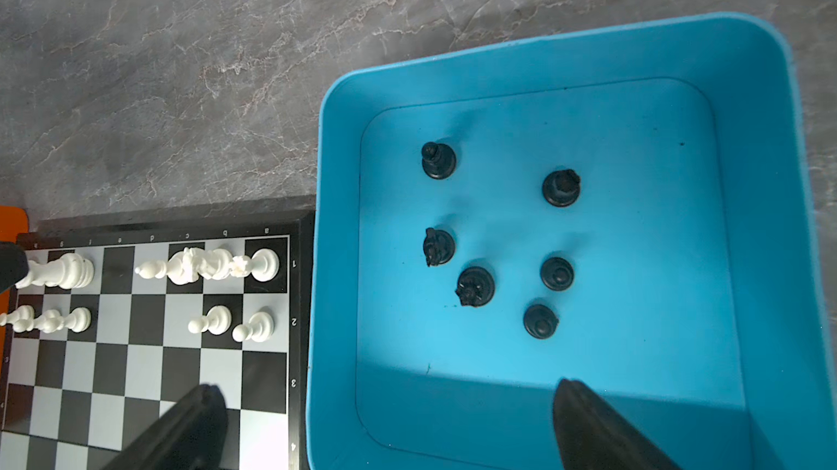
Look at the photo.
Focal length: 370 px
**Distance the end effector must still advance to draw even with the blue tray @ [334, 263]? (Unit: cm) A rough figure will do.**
9

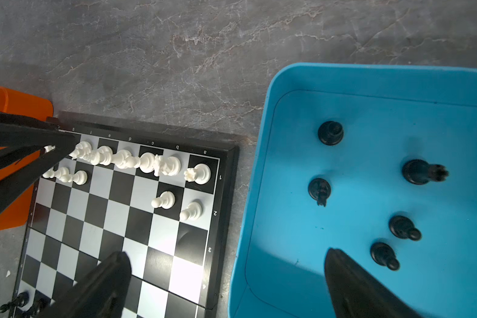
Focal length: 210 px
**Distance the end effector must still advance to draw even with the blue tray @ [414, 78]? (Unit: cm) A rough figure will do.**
7

